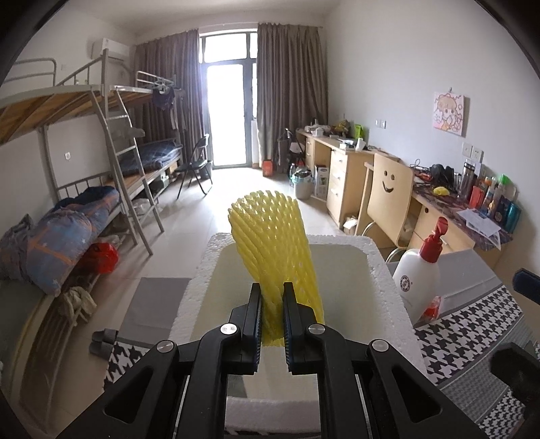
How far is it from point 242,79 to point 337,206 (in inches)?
109.12

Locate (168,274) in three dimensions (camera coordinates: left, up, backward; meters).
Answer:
(0.770, -0.292, -1.406)

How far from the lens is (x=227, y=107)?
302.5cm

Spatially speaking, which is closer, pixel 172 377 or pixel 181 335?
pixel 172 377

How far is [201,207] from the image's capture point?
2.327 meters

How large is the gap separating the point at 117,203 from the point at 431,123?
101.96 inches

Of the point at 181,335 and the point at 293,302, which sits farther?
the point at 181,335

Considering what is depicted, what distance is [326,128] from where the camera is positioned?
2468 mm

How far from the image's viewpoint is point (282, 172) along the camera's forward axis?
3.194 meters

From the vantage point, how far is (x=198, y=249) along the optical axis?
1.670 m

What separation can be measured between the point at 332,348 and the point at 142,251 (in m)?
1.952

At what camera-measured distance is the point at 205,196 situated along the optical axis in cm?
258.9

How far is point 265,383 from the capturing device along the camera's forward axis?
195mm

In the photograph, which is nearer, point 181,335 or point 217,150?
point 181,335

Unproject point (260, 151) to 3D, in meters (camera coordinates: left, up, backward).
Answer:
(0.196, 1.405, -3.291)

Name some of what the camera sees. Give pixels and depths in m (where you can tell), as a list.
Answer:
- open white foam box [388,290]: 0.148 m
- yellow foam net sleeve [277,250]

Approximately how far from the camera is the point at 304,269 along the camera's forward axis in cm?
13.6

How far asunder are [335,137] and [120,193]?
235.8 cm
